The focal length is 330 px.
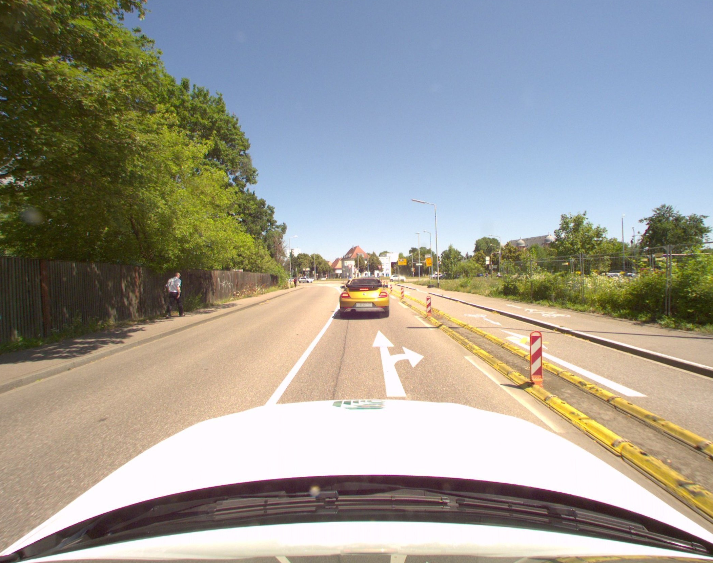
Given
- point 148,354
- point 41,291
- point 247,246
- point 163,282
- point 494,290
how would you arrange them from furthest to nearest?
point 494,290 > point 247,246 > point 163,282 > point 41,291 > point 148,354

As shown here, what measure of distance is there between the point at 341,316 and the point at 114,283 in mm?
7795

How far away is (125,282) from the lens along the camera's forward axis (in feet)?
38.4

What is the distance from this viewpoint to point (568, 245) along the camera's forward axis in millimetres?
21760

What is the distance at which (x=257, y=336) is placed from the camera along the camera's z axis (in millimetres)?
8841

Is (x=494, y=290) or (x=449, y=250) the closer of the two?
(x=494, y=290)

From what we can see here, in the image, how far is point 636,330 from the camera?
7759mm

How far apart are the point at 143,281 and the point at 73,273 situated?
3469 millimetres

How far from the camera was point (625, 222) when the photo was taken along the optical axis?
5106 centimetres

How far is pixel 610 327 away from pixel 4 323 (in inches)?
557

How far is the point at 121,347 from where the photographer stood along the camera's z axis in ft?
24.5

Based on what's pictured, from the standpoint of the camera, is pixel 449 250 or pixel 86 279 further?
pixel 449 250

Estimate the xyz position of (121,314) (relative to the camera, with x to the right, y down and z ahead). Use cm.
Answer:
(-818, 111, 1137)

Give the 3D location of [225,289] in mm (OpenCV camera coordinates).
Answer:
(-8833, 550, 22079)

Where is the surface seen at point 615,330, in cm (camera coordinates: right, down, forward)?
(613, 114, 784)

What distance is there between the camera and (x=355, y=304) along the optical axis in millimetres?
11030

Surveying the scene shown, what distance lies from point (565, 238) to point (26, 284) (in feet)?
87.2

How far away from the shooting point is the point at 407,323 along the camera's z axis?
1018 cm

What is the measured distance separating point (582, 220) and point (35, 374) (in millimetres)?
27098

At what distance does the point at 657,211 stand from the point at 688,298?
5592 cm

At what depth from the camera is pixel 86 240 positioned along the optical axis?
13.8 metres

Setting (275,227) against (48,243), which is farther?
(275,227)

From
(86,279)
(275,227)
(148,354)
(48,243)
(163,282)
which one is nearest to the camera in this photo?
(148,354)
